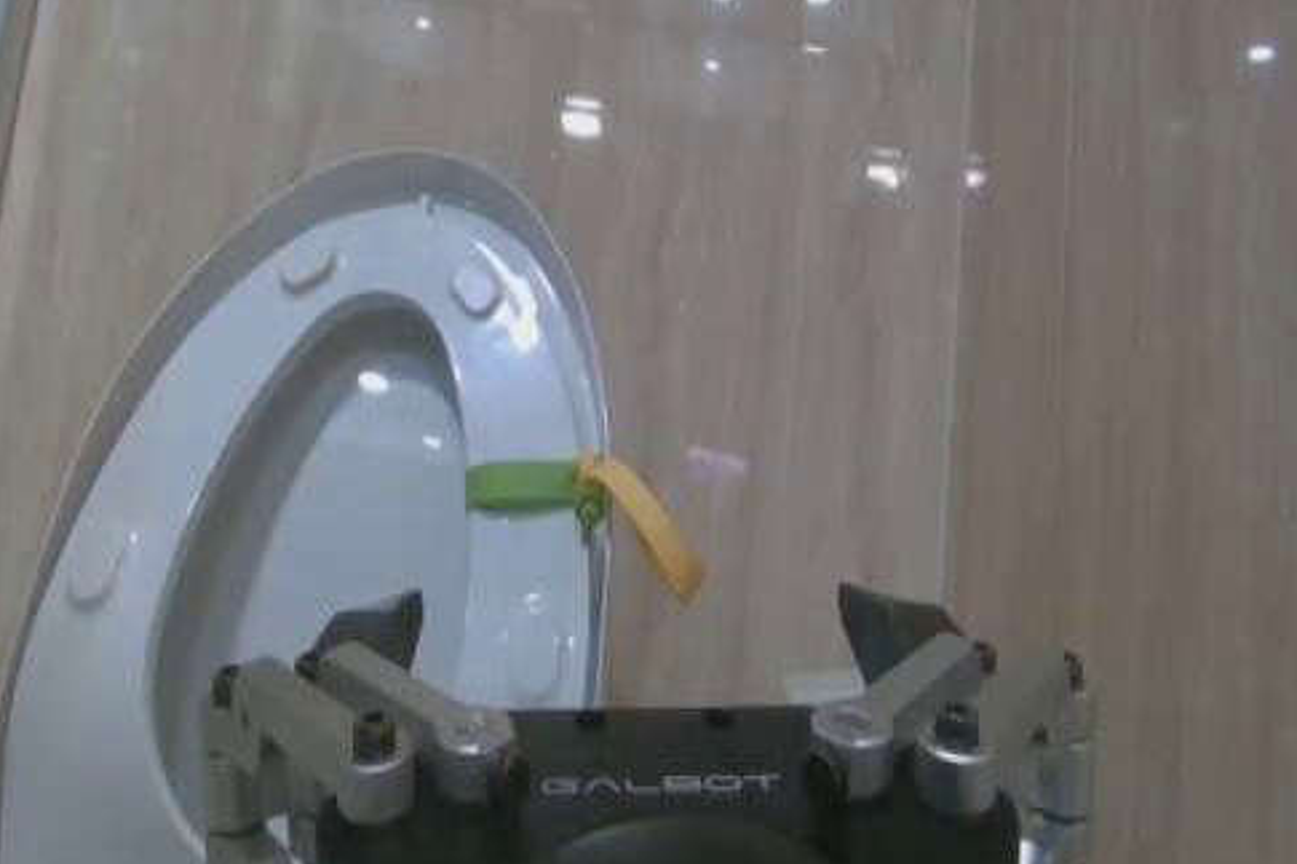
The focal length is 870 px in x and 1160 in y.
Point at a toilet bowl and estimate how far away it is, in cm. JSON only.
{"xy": [383, 338], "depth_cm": 62.9}
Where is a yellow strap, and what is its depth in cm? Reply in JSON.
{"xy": [589, 464], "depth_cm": 53.9}
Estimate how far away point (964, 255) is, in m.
0.90
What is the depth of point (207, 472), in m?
0.57
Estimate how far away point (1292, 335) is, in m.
0.40
